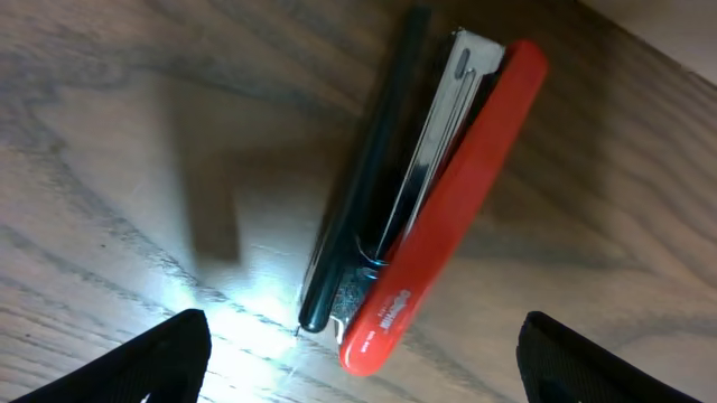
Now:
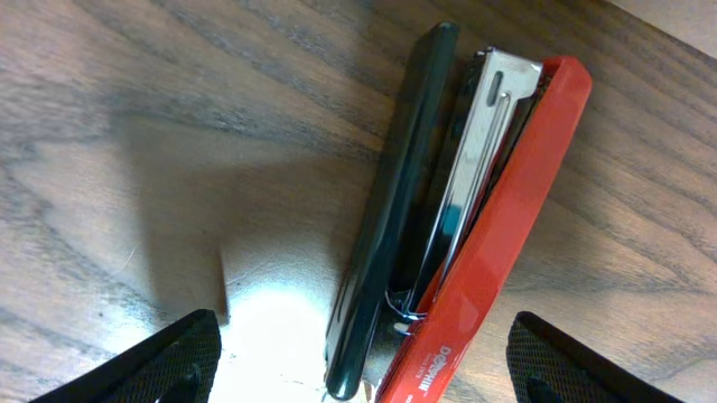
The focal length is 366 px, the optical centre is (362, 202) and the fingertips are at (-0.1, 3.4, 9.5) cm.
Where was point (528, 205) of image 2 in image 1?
[484, 171]
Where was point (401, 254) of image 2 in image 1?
[372, 210]
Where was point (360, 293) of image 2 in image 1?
[332, 239]
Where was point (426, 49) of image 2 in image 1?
[403, 28]
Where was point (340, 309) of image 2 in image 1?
[316, 257]
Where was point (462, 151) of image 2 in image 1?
[430, 119]
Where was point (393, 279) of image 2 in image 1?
[366, 231]
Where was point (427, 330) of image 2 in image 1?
[388, 275]
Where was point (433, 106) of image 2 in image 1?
[404, 78]
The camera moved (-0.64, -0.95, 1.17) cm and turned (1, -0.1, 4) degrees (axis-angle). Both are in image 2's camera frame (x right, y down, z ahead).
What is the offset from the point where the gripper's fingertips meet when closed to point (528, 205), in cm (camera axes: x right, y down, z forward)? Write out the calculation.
In image 1: (484, 171)
Lens distortion: small
Corrected for the turn = (484, 171) rotated by (-1, 0.1, -4) degrees = (482, 169)
Parallax in x = 482 - 528 = -46 px
Pixels from centre = 482 - 362 = 120 px
Depth = (focal length · move right - pixels from centre · move ahead) / parallax = (366 · (-0.64) - 120 · 1.17) / (-46) = (-234.24 - 140.4) / (-46) = -374.64 / (-46) = 8.1 cm
Right of the camera = (x - centre x) · depth / focal length = (528 - 362) · 8.1 / 366 = 3.7 cm
Down from the camera = (y - centre y) · depth / focal length = (205 - 202) · 8.1 / 366 = 0.1 cm
Offset = (right, down, depth) - fingertips = (3.7, 0.1, 8.1) - (-0.1, 3.4, 9.5) = (3.8, -3.3, -1.4) cm
Is that point where the fingertips would close? no
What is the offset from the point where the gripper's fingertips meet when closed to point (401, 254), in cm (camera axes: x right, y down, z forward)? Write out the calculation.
In image 1: (372, 210)
Lens distortion: small
Corrected for the turn = (372, 210) rotated by (-1, 0.1, -4) degrees = (373, 216)
Parallax in y = 216 - 254 = -38 px
Pixels from centre = 216 - 202 = 14 px
Depth = (focal length · move down - pixels from centre · move ahead) / parallax = (366 · (-0.95) - 14 · 1.17) / (-38) = (-347.7 - 16.38) / (-38) = -364.08 / (-38) = 9.6 cm
Right of the camera = (x - centre x) · depth / focal length = (401 - 362) · 9.6 / 366 = 1.0 cm
Down from the camera = (y - centre y) · depth / focal length = (254 - 202) · 9.6 / 366 = 1.4 cm
Offset = (right, down, depth) - fingertips = (1.0, 1.4, 9.6) - (-0.1, 3.4, 9.5) = (1.1, -2.0, 0.1) cm
Is that point where the fingertips would close? maybe
